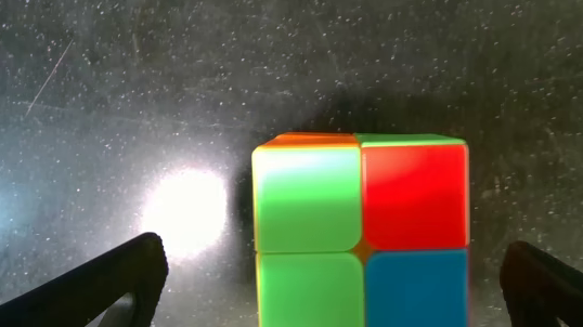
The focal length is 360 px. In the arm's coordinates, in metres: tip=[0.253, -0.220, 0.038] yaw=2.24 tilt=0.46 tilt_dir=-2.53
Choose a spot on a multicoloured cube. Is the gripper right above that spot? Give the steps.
Multicoloured cube: at (361, 193)
Spot straight below the gripper: (335, 244)
Offset right in the image ~ 0.006 m
Offset up in the image ~ 0.017 m
Image right, in the arm's axes = (cos(yaw), sin(yaw)) = (cos(2.24), sin(2.24)) = (-0.620, 0.784)
Image up, in the arm's axes = (-sin(yaw), cos(yaw)) = (-0.784, -0.620)
Move = offset right * image right + offset up * image up = 0.006 * (-0.620, 0.784) + 0.017 * (-0.784, -0.620) = (-0.017, -0.006) m
New position = tip + move = (0.253, -0.220) + (-0.017, -0.006) = (0.236, -0.226) m
Length of the move = sqrt((-0.017)**2 + (-0.006)**2) = 0.018 m
Lined up (within 0.02 m)? 0.018 < 0.02, so yes
